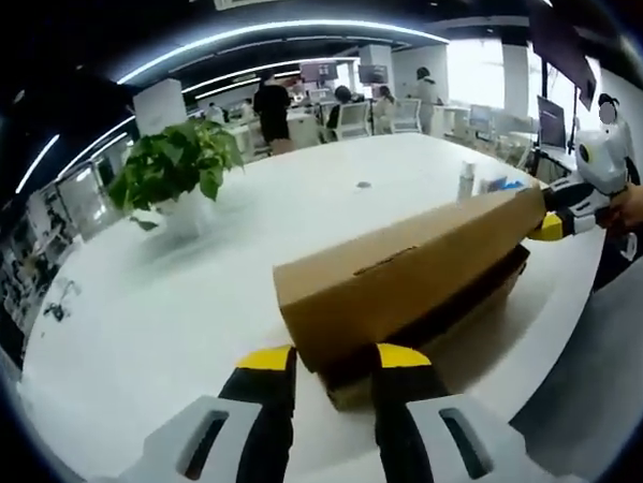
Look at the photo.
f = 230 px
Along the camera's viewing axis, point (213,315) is 32 cm out.
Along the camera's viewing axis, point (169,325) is 31 cm out.
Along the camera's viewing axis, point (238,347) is 27 cm out.
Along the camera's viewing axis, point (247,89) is 504 cm out.
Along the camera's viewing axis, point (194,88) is 437 cm out.
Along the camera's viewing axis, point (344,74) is 503 cm out.
